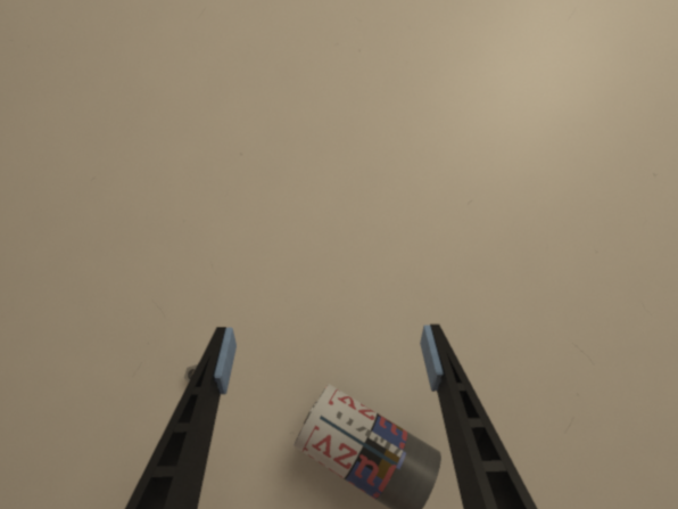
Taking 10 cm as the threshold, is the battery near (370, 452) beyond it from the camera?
Yes
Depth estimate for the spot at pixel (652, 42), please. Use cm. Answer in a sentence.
Relative to the camera, the spot at pixel (652, 42) sits at a depth of 23 cm.
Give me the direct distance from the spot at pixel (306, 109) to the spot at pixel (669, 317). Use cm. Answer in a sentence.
Between the spot at pixel (306, 109) and the spot at pixel (669, 317), the distance is 22 cm.
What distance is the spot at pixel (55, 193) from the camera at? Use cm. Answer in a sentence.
From the viewpoint of this photo, the spot at pixel (55, 193) is 25 cm away.
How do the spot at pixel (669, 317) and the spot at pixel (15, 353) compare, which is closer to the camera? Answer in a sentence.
In this photo, of the spot at pixel (669, 317) and the spot at pixel (15, 353), the one closer to the camera is the spot at pixel (669, 317).
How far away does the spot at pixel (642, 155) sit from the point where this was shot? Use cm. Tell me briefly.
The depth of the spot at pixel (642, 155) is 22 cm.
